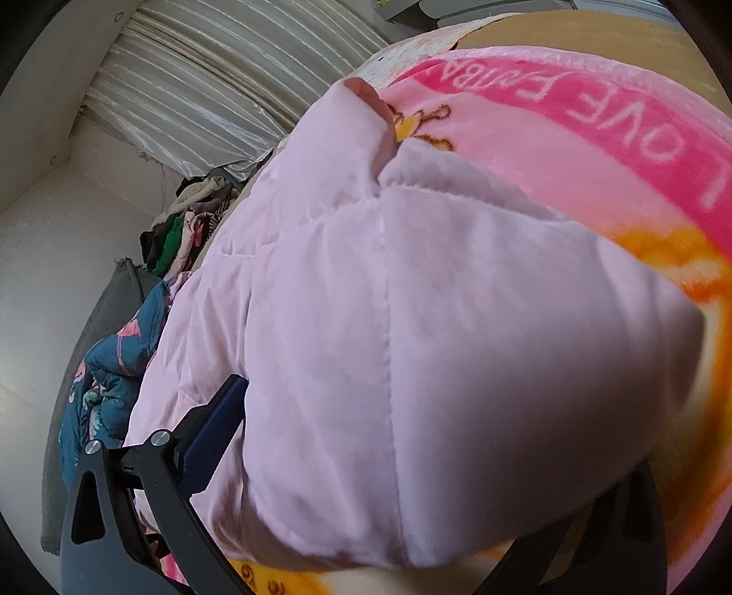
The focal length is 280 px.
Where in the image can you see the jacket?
(411, 297)

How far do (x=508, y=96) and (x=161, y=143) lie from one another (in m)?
2.857

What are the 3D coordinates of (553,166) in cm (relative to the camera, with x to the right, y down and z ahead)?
(11.0, -7.8, 12.2)

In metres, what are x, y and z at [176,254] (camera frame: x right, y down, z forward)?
(-1.400, -0.345, 1.739)

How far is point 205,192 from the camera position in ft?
6.118

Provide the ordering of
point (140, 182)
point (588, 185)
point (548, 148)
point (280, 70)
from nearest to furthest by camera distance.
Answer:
1. point (588, 185)
2. point (548, 148)
3. point (280, 70)
4. point (140, 182)

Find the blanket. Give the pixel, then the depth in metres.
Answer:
(572, 151), 0.115 metres

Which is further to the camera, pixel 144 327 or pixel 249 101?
pixel 249 101

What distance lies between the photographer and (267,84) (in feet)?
5.660

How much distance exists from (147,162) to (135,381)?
2.457 metres

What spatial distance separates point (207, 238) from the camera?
5.796ft

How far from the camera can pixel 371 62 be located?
0.851 meters

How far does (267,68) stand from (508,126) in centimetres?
248.4

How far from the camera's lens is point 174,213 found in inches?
70.90

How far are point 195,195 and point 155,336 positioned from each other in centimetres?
164.6

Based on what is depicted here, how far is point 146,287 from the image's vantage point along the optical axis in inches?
64.92

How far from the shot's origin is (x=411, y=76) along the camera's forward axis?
0.278m

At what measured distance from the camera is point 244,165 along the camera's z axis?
7.203ft

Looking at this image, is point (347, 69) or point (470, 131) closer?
point (470, 131)
